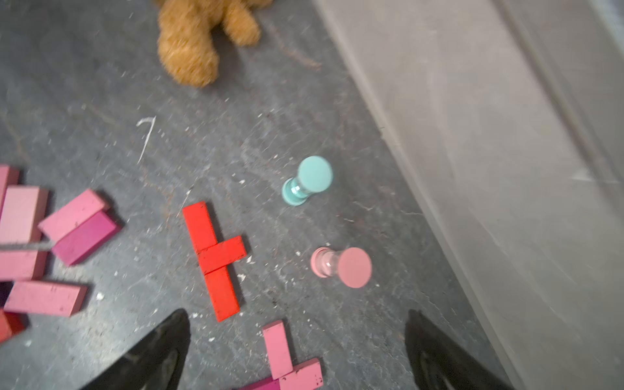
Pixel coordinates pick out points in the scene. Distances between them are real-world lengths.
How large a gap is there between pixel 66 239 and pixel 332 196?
35.6 centimetres

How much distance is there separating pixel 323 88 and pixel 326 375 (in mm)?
447

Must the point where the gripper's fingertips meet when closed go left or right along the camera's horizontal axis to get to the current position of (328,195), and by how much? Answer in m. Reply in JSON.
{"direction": "right", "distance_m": 0.048}

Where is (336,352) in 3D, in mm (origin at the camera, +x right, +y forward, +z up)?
(55, 333, -224)

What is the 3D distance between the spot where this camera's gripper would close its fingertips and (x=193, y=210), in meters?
0.257

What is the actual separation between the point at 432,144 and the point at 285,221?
0.290 meters

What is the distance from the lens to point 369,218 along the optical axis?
393 millimetres

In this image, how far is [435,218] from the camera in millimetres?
435

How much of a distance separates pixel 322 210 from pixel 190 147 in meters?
0.225

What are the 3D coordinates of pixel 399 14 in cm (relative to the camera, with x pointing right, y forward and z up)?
(16.1, 35.2, 27.3)

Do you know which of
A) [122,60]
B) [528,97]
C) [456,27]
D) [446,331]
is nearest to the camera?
[528,97]

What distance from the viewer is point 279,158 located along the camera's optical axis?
365 millimetres

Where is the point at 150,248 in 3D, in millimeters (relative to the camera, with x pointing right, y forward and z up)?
(-200, 291, -66)

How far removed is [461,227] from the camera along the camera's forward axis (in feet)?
1.320

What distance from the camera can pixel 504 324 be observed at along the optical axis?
40.2cm

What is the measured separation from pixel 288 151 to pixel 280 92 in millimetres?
103

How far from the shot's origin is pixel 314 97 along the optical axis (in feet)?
1.332

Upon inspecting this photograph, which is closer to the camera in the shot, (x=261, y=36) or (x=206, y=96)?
(x=206, y=96)

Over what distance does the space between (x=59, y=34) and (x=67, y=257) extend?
29.1cm

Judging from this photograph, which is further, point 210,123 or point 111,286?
point 210,123

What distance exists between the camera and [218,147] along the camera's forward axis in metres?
0.340

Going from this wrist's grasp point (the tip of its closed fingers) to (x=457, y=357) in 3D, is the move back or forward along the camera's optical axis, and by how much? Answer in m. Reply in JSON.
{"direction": "back", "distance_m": 0.029}

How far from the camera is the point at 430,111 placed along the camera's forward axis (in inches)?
14.56

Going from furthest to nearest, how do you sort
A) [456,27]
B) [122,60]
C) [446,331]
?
1. [446,331]
2. [122,60]
3. [456,27]

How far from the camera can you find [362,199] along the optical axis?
0.395 m

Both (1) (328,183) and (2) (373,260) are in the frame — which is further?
(2) (373,260)

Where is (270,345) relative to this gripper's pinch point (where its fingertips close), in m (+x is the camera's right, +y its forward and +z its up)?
(-0.041, 0.202, -0.141)
